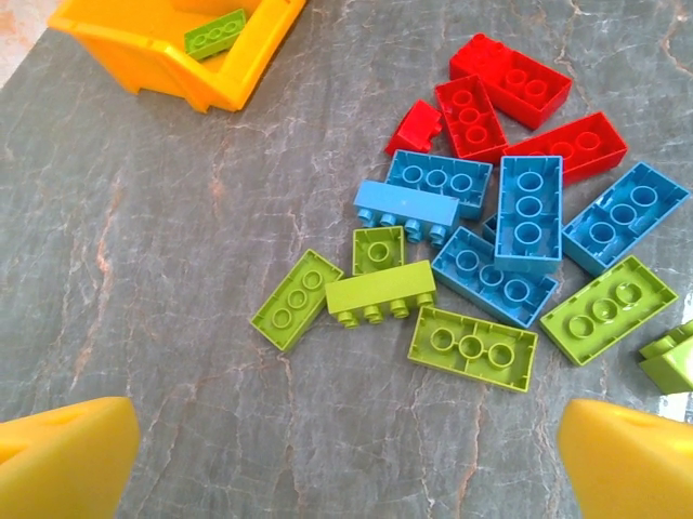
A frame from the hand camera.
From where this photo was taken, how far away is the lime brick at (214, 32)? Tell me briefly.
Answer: Approximately 39.8 cm.
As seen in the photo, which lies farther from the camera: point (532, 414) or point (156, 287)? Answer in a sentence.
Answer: That's point (156, 287).
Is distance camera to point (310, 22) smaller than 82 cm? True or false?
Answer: True.
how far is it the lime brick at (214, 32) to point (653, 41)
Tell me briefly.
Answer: Best guess: 35.7 cm.
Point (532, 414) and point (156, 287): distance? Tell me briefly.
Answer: 27.3 cm
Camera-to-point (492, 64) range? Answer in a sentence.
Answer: Point (492, 64) sits about 29.9 cm away.
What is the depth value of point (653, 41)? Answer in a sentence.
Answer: I'd say 29.4 cm.
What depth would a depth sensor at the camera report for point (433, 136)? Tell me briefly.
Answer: About 31.0 cm from the camera.
